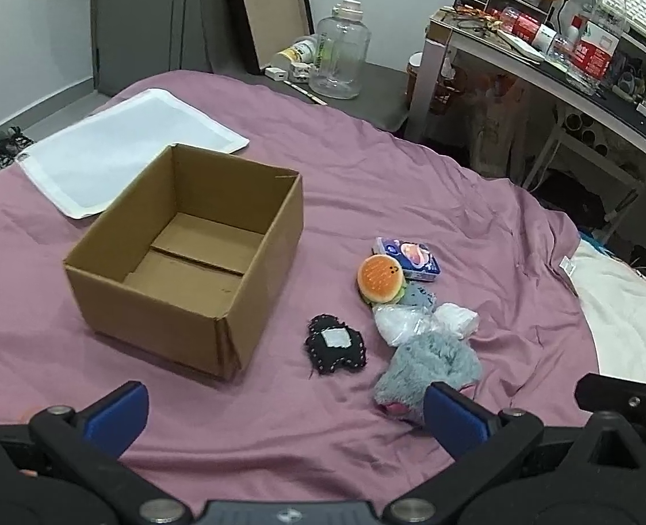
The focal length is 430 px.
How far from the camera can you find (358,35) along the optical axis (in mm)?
825

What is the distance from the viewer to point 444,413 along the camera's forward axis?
12.0cm

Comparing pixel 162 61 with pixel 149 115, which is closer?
pixel 149 115

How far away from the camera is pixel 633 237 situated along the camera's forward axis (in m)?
0.955

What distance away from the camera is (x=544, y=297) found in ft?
1.748

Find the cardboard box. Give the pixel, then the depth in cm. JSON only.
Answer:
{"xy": [189, 268], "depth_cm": 43.9}

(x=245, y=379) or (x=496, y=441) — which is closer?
(x=496, y=441)

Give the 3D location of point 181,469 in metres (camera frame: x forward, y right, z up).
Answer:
(0.299, -0.110, -0.164)

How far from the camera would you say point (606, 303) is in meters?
0.563

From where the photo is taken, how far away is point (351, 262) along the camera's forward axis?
492 millimetres

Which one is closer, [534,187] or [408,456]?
[408,456]

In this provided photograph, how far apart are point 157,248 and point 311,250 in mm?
174

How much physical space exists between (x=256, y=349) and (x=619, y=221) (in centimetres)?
102.8

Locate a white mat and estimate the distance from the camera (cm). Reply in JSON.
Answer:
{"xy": [132, 146], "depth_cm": 58.0}

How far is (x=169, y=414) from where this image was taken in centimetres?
32.9

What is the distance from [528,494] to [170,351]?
32.0 cm

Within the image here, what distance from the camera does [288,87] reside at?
899 millimetres

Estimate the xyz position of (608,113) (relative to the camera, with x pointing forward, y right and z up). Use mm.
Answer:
(589, 500, 262)

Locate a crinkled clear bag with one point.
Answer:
[399, 322]

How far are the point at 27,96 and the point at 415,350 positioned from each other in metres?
1.691
